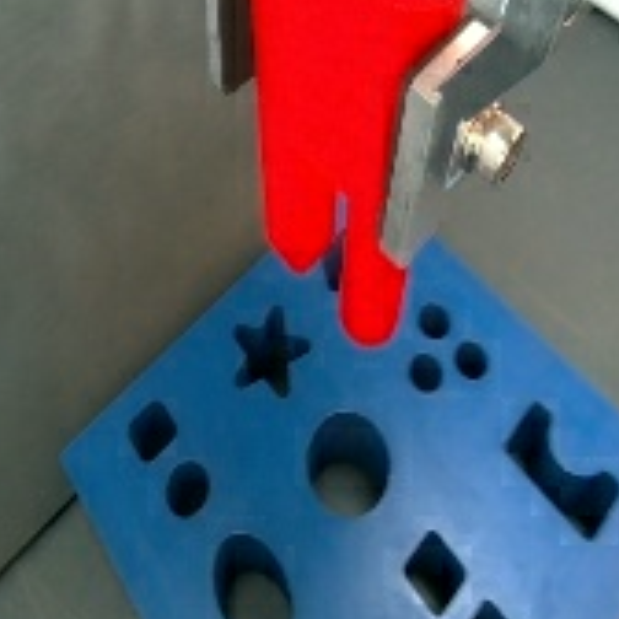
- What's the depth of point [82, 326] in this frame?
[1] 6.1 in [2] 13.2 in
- 2
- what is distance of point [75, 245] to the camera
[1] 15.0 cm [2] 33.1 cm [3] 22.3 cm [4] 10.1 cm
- 2
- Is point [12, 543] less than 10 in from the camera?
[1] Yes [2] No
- 2
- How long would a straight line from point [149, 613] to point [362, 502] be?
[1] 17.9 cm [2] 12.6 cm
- 2
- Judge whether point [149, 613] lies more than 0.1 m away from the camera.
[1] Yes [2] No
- 1
